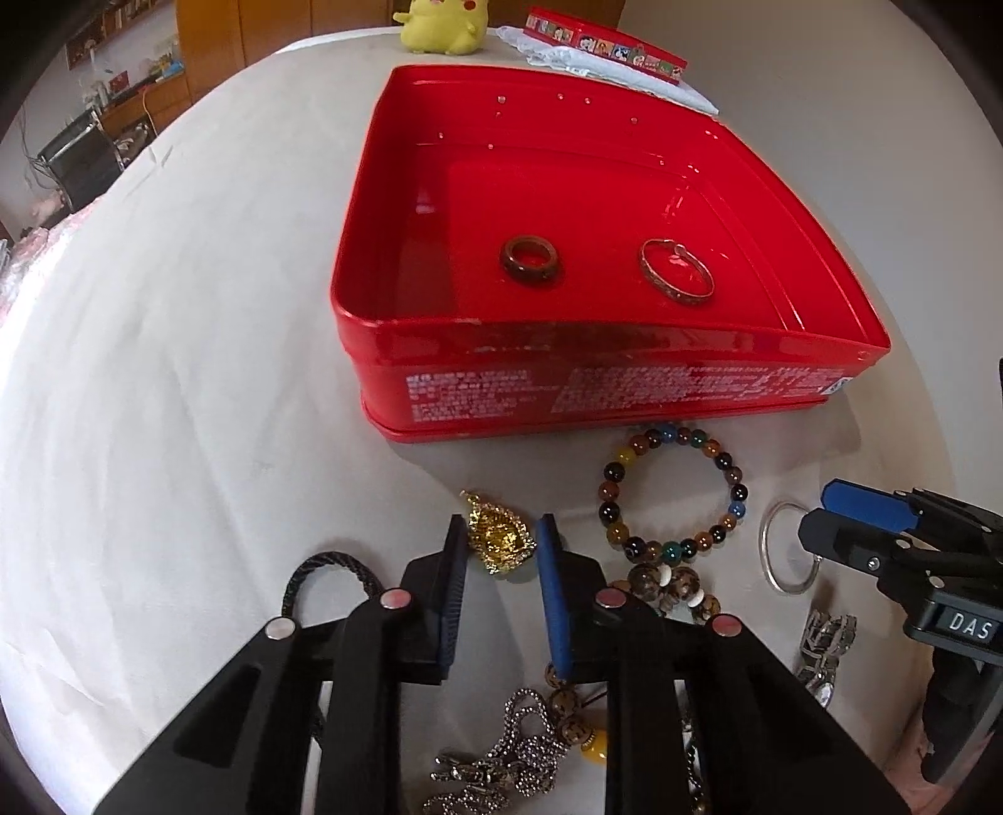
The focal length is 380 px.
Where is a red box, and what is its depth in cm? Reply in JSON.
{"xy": [475, 157], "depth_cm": 21.7}
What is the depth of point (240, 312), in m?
0.145
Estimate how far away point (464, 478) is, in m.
0.132
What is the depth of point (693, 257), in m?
0.199
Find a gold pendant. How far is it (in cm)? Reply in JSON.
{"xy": [499, 536], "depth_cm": 12.2}
